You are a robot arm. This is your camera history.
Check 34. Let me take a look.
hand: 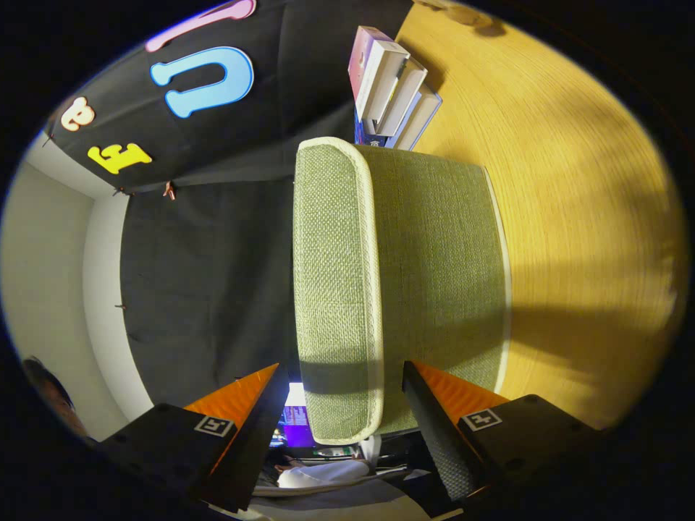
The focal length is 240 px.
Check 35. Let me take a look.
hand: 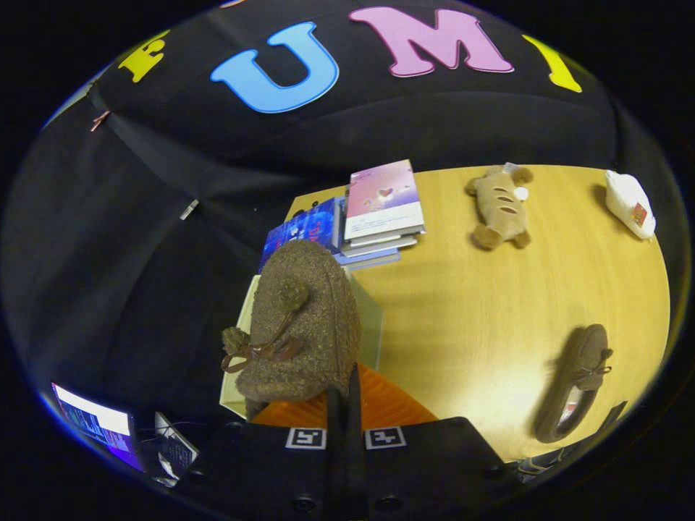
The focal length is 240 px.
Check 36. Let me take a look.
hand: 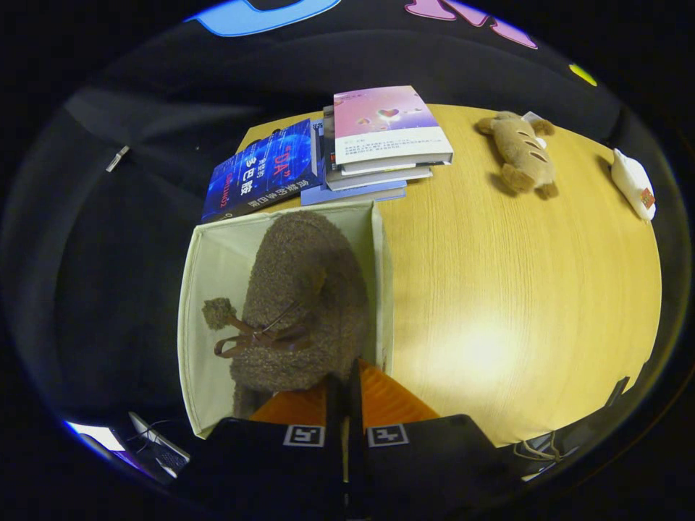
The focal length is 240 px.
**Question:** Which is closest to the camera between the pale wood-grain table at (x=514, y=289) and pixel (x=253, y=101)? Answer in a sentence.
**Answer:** Between the pale wood-grain table at (x=514, y=289) and pixel (x=253, y=101), the lens is nearest to the pale wood-grain table at (x=514, y=289).

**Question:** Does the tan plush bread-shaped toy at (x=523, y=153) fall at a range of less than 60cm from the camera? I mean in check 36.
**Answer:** Yes

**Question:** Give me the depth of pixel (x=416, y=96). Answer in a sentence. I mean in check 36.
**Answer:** Pixel (x=416, y=96) sits 32.1cm from the camera.

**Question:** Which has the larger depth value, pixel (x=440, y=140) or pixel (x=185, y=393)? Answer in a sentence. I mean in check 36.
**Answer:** Depth comparison of pixel (x=440, y=140) and pixel (x=185, y=393): the farther is pixel (x=440, y=140).

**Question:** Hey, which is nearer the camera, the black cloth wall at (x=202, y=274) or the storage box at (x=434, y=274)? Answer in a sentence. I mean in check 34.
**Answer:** Between the storage box at (x=434, y=274) and the black cloth wall at (x=202, y=274), the nearer to the camera turns out to be the storage box.

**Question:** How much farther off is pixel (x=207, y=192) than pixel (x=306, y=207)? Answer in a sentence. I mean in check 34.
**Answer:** Pixel (x=207, y=192) is more remote from the camera than pixel (x=306, y=207) by 93.5cm.

